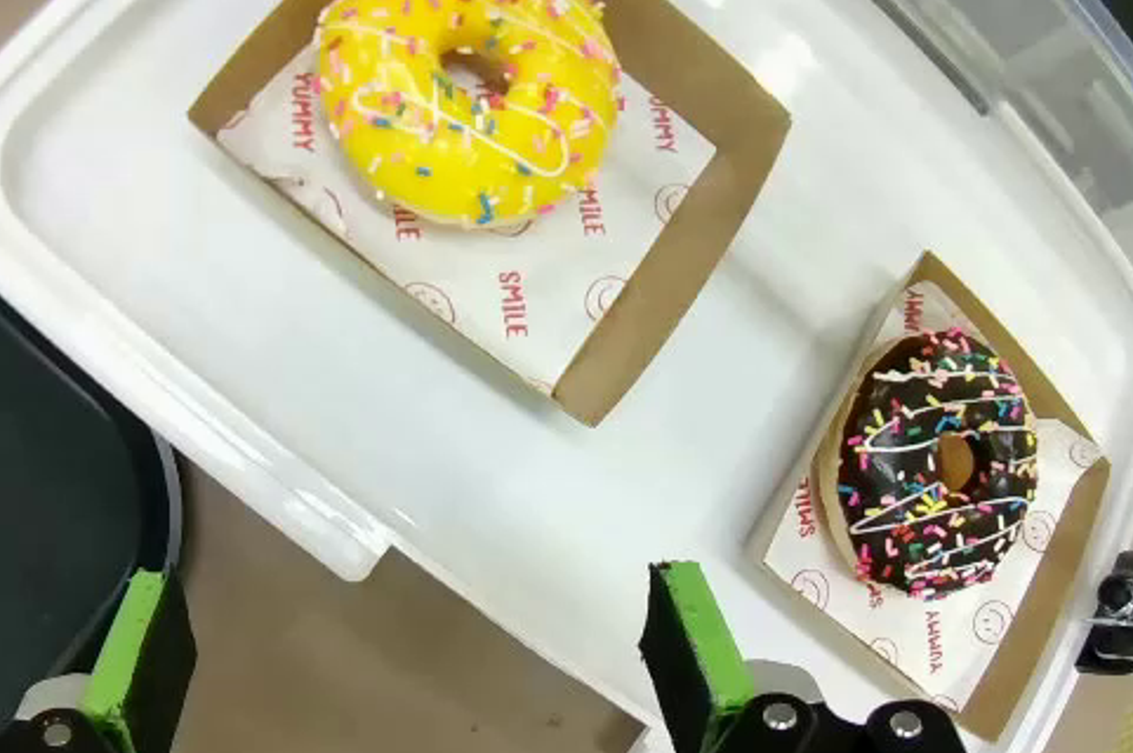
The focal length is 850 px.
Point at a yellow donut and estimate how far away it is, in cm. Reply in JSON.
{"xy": [467, 158], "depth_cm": 22.8}
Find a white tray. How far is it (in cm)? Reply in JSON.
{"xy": [232, 323], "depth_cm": 23.6}
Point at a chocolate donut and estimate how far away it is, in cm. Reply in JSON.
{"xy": [929, 485], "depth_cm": 24.3}
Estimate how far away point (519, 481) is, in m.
0.249
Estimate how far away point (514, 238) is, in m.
0.262
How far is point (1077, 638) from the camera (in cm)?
24.9
